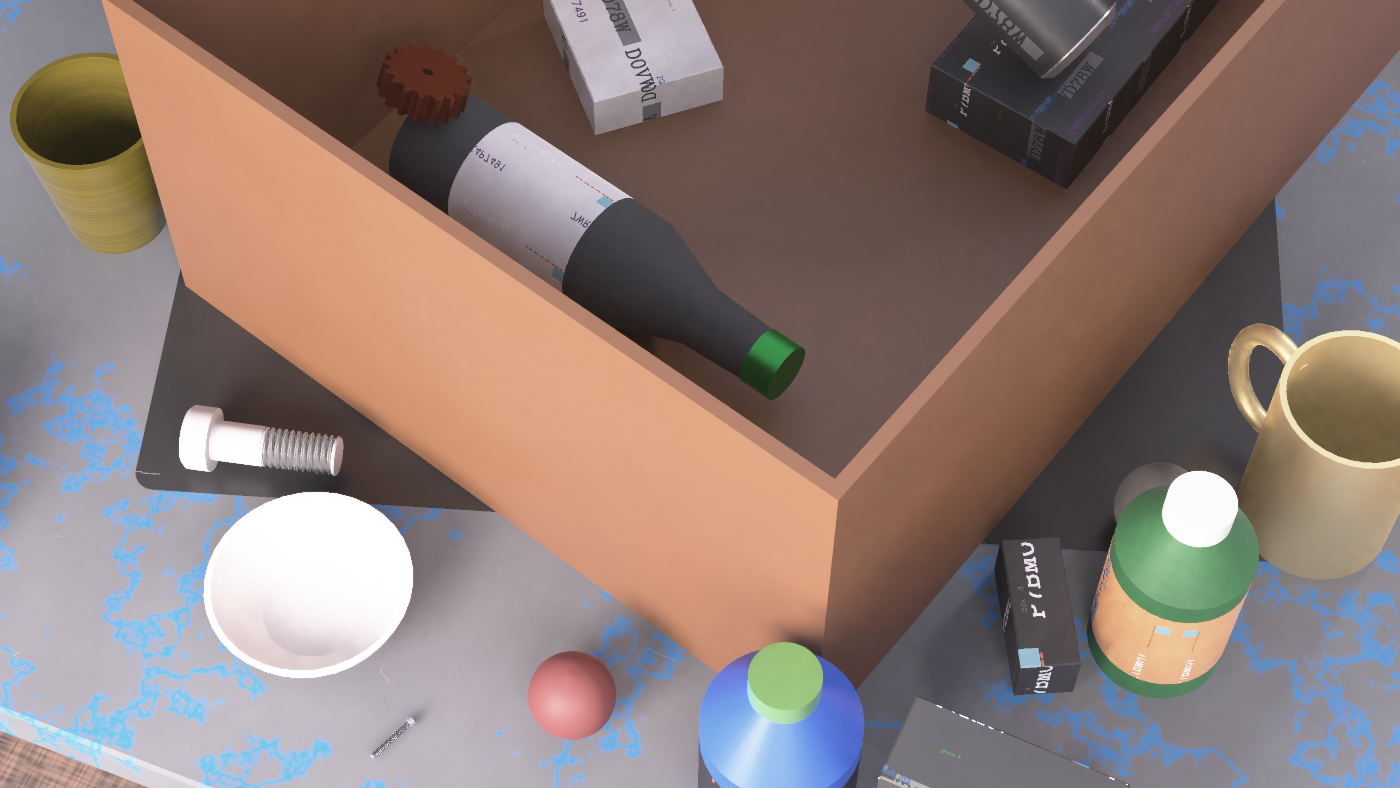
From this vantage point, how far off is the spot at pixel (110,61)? approximately 1.236 m
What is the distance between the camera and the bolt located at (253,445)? approximately 1.186 m
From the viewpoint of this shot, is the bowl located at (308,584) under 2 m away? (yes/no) yes
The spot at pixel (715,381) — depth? approximately 1.232 m
